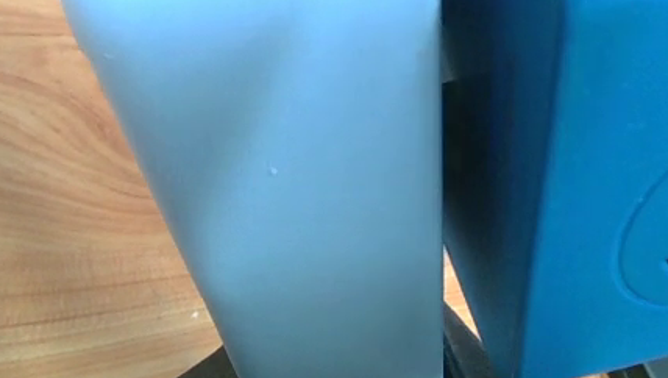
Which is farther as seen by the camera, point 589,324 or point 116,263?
point 116,263

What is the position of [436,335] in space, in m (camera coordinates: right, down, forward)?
(0.012, 0.017, 0.079)

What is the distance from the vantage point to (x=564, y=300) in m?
0.067

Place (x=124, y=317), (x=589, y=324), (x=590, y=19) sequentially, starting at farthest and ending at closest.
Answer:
(x=124, y=317), (x=589, y=324), (x=590, y=19)

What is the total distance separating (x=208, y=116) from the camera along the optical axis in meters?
0.053

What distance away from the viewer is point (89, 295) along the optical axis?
0.177 meters

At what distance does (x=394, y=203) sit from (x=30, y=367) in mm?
132

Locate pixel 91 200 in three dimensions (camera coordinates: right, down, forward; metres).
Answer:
(-0.067, 0.003, 0.189)

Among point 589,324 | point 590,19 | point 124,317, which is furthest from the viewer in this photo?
point 124,317

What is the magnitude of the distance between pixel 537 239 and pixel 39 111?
164 mm

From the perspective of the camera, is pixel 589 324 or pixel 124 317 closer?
pixel 589 324

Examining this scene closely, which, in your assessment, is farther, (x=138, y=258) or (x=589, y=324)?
(x=138, y=258)

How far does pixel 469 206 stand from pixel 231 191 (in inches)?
1.11

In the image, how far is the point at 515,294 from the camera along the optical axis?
6.8cm

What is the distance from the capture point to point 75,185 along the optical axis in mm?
187

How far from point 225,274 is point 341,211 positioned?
14mm

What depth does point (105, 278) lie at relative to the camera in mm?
182

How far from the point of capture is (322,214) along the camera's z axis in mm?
61

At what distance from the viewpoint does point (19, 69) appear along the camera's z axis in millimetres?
190

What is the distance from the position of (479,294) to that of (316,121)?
0.118ft

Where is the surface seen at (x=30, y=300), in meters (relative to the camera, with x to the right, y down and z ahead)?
(-0.074, 0.027, 0.166)

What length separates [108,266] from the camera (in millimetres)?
184
